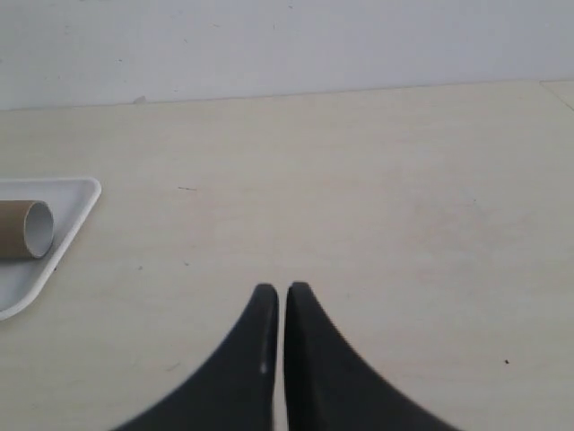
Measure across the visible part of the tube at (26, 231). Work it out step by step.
Physical span ≈ 5.2 cm
Edges: (26, 200), (26, 259)
Apparent span = 259 - 200 = 59 px
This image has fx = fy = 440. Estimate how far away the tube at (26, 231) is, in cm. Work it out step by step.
Distance = focal length × physical span / apparent span = 440 × 5.2 / 59 = 38.8 cm
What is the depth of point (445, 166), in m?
0.49
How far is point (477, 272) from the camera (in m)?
0.36
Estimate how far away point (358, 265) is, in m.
0.37
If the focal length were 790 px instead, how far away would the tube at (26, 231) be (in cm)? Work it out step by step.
Distance = focal length × physical span / apparent span = 790 × 5.2 / 59 = 69.6 cm
